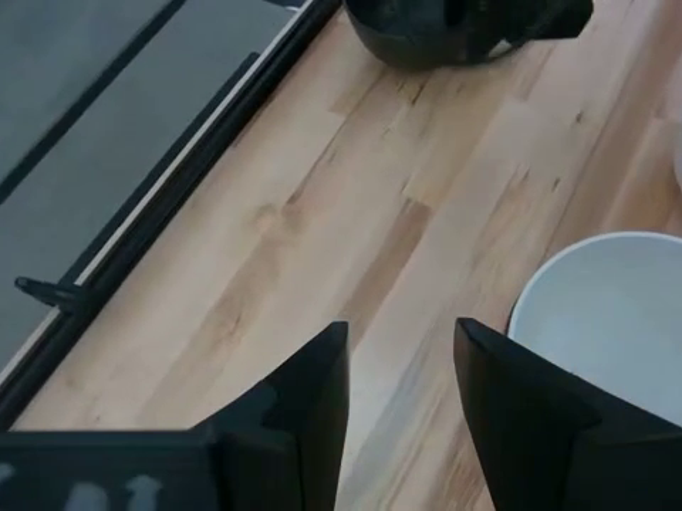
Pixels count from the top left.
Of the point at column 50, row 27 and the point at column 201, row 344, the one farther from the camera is the point at column 50, row 27.
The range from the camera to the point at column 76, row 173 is 1.684 m.
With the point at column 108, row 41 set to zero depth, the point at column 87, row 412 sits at -1.556 m.
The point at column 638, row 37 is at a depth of 0.454 m.
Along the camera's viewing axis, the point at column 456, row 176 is 0.425 m out.
